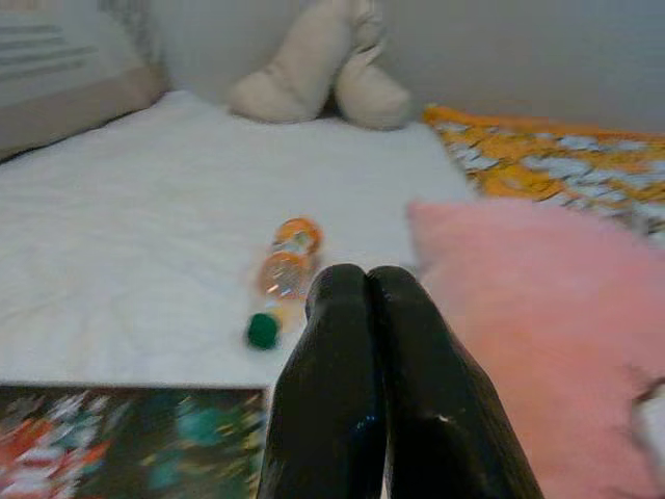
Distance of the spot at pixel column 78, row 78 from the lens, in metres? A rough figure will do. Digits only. 0.82
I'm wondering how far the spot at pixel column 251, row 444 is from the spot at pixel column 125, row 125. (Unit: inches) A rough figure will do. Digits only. 33
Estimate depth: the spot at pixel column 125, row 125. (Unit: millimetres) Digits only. 905
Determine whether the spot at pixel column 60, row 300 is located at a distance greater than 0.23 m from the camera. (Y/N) Y
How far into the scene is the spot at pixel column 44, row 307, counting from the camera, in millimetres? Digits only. 403
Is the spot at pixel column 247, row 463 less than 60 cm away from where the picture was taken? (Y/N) Y
